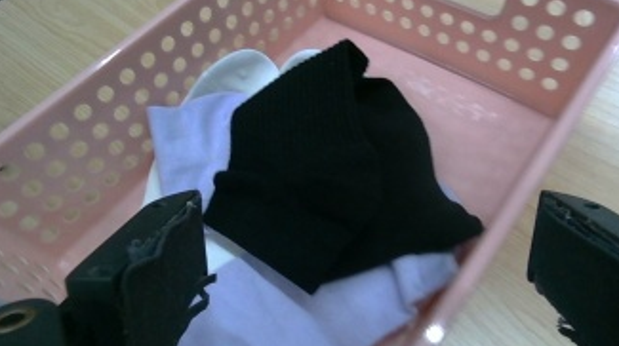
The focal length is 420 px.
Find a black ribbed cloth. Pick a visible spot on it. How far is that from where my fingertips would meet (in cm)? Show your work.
Where the fingertips would meet: pixel (363, 211), depth ~ 11.2 cm
Black ribbed cloth: pixel (330, 202), depth ~ 19.7 cm
Ahead = object depth - fingertip depth = 19.7 - 11.2 = 8.5 cm
Right of the fingertips ~ -0.9 cm
Down from the fingertips ~ 0.1 cm
Distance = sqrt(ahead**2 + right**2 + down**2) = sqrt(8.5**2 + (-0.9)**2 + 0.1**2) = 8.5 cm
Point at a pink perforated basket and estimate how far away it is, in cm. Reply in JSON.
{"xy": [498, 75], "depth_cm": 27.2}
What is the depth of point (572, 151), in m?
0.254
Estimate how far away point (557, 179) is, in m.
0.246
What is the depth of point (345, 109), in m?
0.223
